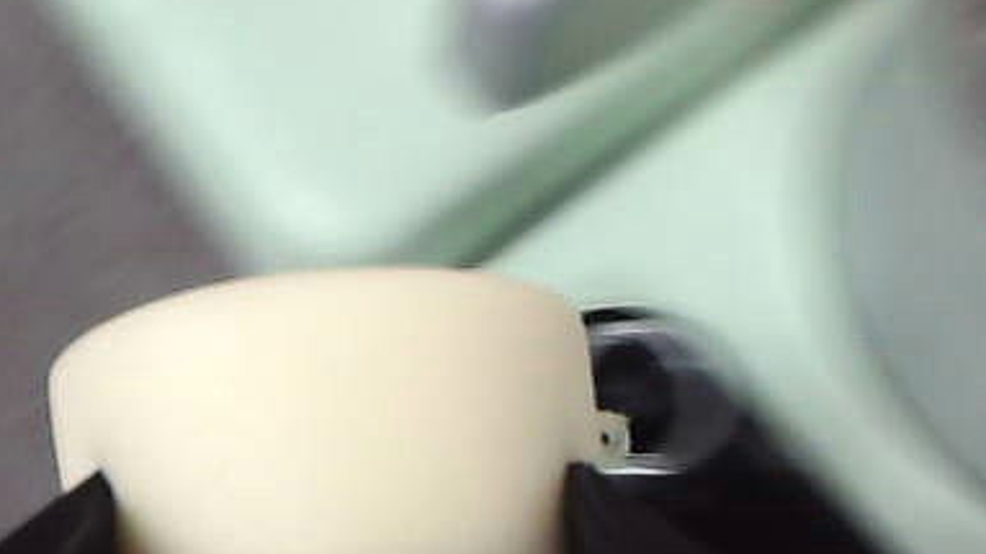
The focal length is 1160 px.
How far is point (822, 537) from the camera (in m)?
0.235
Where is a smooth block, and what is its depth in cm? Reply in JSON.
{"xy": [330, 449], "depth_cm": 10.4}
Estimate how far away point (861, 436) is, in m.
0.243
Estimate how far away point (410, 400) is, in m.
0.107
